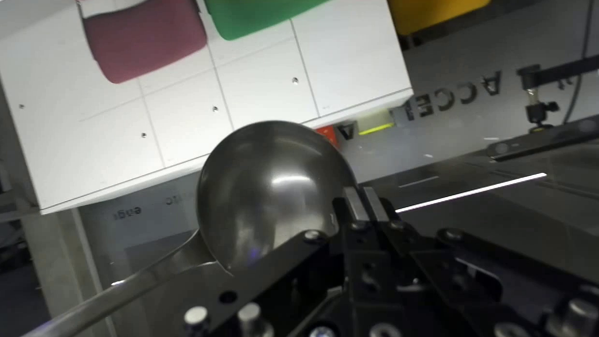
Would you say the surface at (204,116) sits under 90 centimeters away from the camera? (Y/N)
N
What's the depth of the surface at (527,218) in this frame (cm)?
Approximately 257.0 centimeters.
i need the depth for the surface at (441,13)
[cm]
I'd say 170.8 centimeters.
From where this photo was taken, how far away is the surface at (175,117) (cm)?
I'd estimate 158.7 centimeters.
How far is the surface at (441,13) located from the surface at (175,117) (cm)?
Looks like 144.3 centimeters.
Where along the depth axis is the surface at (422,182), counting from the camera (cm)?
205.9 centimeters or so.
